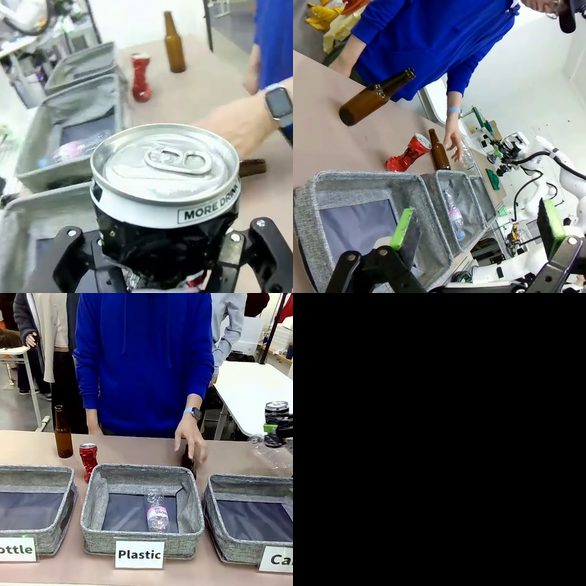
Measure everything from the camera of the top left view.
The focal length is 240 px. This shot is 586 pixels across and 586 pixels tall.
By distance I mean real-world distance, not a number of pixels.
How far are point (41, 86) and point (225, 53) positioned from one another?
206.7 centimetres

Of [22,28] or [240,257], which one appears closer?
[240,257]

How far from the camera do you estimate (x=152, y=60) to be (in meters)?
0.839

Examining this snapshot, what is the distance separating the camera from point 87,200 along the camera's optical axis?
1.295ft

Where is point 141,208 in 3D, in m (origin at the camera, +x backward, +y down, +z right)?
(-0.080, 0.021, -0.002)

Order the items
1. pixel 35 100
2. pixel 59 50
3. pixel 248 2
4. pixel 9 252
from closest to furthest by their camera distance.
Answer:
pixel 9 252, pixel 59 50, pixel 35 100, pixel 248 2

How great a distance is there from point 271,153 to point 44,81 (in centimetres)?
241.3

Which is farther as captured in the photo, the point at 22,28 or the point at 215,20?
the point at 215,20

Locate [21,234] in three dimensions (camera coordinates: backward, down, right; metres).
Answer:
(-0.371, 0.154, -0.222)

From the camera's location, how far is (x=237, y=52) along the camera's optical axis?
2.508 meters

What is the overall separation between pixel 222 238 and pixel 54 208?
371mm

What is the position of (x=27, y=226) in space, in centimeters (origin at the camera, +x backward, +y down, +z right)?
(-39.3, 14.6, -22.0)

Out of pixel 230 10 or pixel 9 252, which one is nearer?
pixel 9 252

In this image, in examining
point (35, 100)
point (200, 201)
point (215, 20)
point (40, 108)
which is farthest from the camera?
point (215, 20)

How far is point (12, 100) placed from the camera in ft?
2.828

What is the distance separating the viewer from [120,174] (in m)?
0.094

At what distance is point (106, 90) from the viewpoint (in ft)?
1.971

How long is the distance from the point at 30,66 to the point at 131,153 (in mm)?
2549

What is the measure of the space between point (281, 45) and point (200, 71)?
0.999 feet

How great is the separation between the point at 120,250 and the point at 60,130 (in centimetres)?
58.8

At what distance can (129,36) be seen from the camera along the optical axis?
1.864 m

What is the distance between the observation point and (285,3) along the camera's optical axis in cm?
36.7

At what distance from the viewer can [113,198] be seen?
85 mm
